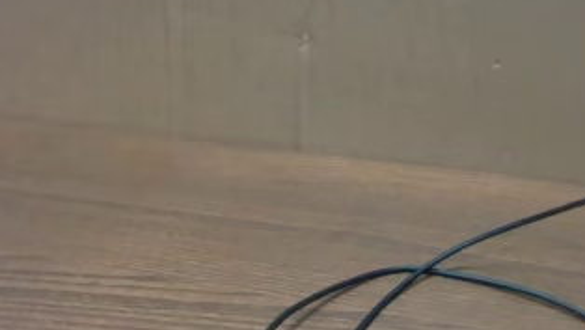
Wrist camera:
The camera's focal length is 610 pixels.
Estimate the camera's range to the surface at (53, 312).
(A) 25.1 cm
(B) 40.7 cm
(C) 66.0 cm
B
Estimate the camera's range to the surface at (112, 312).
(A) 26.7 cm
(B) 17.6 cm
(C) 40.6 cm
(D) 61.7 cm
C
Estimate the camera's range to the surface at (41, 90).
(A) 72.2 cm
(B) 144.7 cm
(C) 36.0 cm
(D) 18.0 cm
A
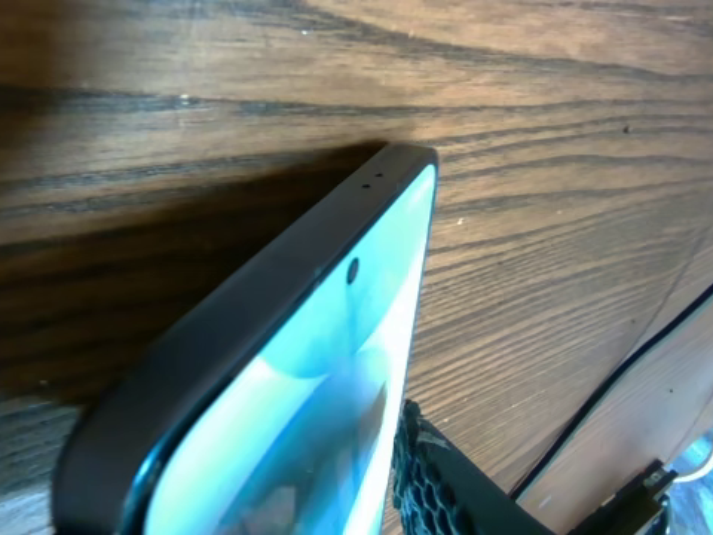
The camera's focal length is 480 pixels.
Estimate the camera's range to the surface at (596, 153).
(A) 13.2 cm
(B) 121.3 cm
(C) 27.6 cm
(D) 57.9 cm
A
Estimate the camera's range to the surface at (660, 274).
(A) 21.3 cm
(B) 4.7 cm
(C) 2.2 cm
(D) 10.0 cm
A
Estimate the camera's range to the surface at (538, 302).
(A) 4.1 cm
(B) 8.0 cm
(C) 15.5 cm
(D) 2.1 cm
C
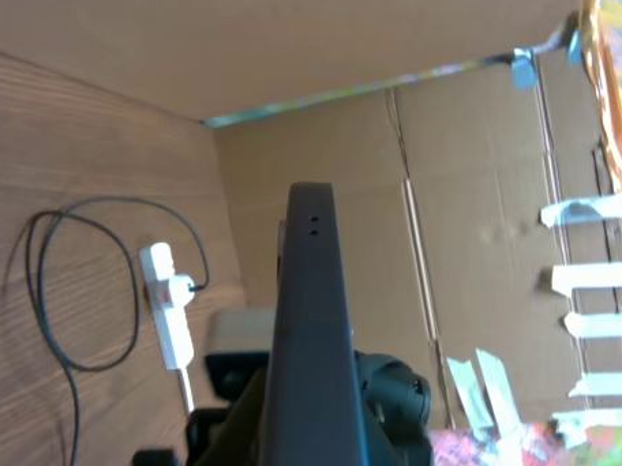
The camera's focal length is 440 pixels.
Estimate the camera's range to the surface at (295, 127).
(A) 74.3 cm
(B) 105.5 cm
B
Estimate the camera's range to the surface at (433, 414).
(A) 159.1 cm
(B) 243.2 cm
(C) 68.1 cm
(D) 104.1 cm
D
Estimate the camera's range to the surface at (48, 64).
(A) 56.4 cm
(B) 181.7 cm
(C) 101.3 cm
A
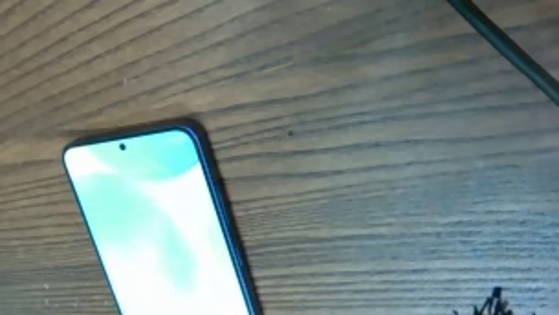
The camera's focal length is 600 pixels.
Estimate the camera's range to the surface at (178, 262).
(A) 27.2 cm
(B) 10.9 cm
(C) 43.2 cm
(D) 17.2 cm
A
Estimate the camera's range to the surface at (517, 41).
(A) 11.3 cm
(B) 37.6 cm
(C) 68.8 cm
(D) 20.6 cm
D
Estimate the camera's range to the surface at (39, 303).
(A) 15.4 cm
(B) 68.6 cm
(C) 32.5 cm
C
